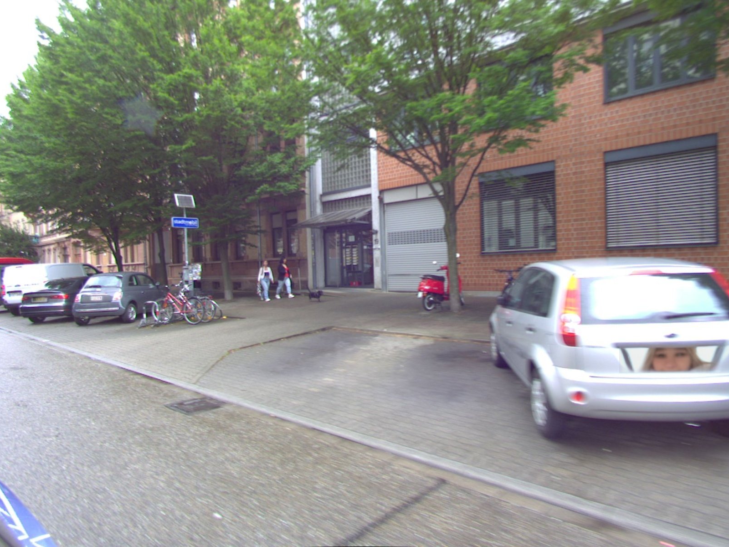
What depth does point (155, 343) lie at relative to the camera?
971 cm

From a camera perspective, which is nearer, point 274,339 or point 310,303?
point 274,339

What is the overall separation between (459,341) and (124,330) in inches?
365

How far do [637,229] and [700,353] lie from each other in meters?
9.69

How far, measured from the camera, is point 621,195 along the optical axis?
1175cm

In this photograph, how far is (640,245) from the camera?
11504mm

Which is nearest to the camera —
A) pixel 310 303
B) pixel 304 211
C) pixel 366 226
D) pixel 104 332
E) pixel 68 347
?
pixel 68 347

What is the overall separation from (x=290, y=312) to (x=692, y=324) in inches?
453

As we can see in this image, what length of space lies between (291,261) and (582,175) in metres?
12.4

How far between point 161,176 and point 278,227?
5.52m

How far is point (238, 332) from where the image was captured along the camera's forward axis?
1066 centimetres

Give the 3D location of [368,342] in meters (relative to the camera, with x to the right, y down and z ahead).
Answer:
(0.08, 1.29, 8.76)

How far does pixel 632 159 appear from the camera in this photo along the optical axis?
38.0 ft

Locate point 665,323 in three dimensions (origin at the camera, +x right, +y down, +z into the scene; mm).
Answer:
(2174, 353, 3284)

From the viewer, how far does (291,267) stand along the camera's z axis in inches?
807

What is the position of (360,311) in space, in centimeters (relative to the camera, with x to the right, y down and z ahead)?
(-12, 105, 1303)

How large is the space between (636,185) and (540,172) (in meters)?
2.47

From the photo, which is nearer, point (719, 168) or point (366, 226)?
point (719, 168)

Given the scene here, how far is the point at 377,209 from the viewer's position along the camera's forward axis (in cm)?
1707

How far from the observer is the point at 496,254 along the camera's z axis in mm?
14171

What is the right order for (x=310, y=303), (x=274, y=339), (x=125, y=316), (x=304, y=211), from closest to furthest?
(x=274, y=339), (x=125, y=316), (x=310, y=303), (x=304, y=211)

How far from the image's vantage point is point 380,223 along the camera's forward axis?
17080mm

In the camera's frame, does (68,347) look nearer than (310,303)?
Yes
